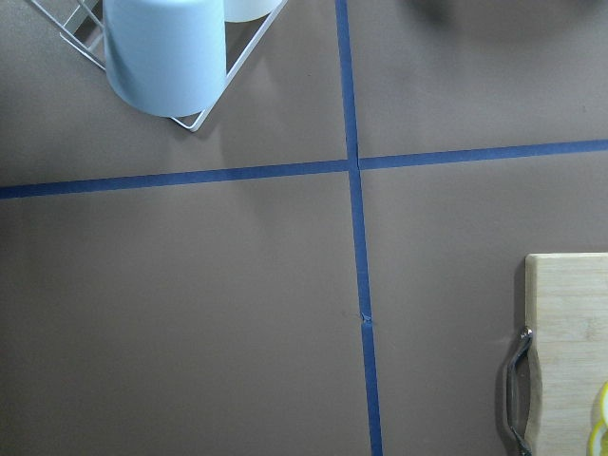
What is the distance between the camera and the point at (98, 59)? In cm, please.
Answer:
36
Need depth of the point at (178, 219) from the camera. In cm, please.
Answer:
38
Distance of the point at (9, 394) from the lens? In cm, please.
Answer:
37
